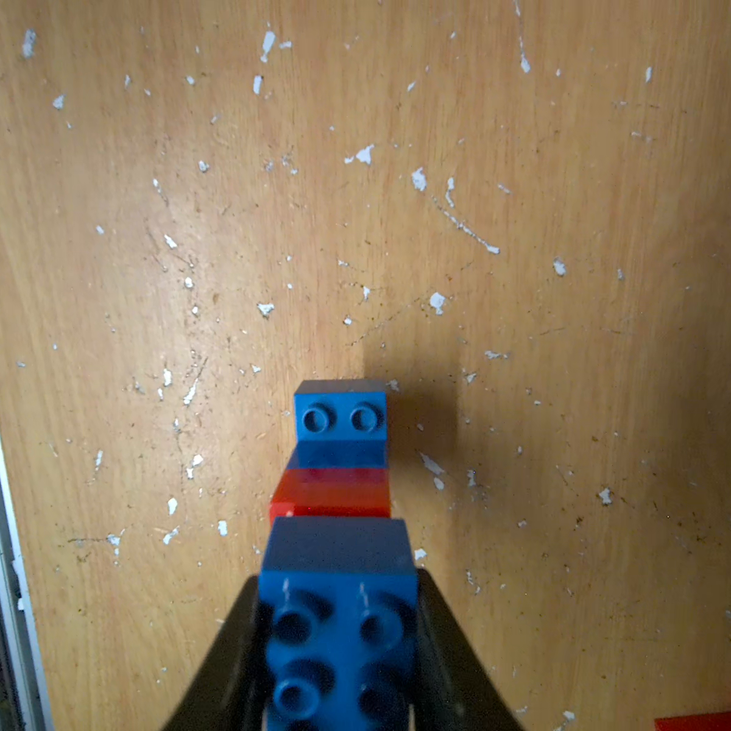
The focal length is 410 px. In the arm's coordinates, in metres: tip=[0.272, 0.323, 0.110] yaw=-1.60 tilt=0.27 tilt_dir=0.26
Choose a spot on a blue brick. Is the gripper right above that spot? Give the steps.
Blue brick: pixel (339, 577)
Spot straight below the gripper: (326, 595)
Offset right in the image ≈ 0.004 m
Offset up in the image ≈ 0.016 m
Image right, in the arm's axes = (cos(yaw), sin(yaw)) = (cos(-1.60), sin(-1.60)) = (-0.029, -1.000)
Image up, in the arm's axes = (-sin(yaw), cos(yaw)) = (1.000, -0.029)
Move = offset right × image right + offset up × image up = 0.004 × (-0.029, -1.000) + 0.016 × (1.000, -0.029) = (0.016, -0.004) m
New position = tip + move = (0.272, 0.323) + (0.016, -0.004) = (0.288, 0.319) m
Length of the move = √(0.016² + (-0.004)²) = 0.016 m
Lined up (within 0.02 m)? 0.016 < 0.02, so yes
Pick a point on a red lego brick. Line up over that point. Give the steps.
Red lego brick: pixel (351, 493)
Spot straight below the gripper: (326, 595)
Offset right in the image ≈ 0.006 m
Offset up in the image ≈ 0.015 m
Image right, in the arm's axes = (cos(yaw), sin(yaw)) = (cos(-1.60), sin(-1.60)) = (-0.029, -1.000)
Image up, in the arm's axes = (-sin(yaw), cos(yaw)) = (1.000, -0.029)
Move = offset right × image right + offset up × image up = 0.006 × (-0.029, -1.000) + 0.015 × (1.000, -0.029) = (0.015, -0.006) m
New position = tip + move = (0.272, 0.323) + (0.015, -0.006) = (0.287, 0.317) m
Length of the move = √(0.015² + (-0.006)²) = 0.016 m
Already lined up (within 0.02 m)? 0.016 < 0.02, so yes
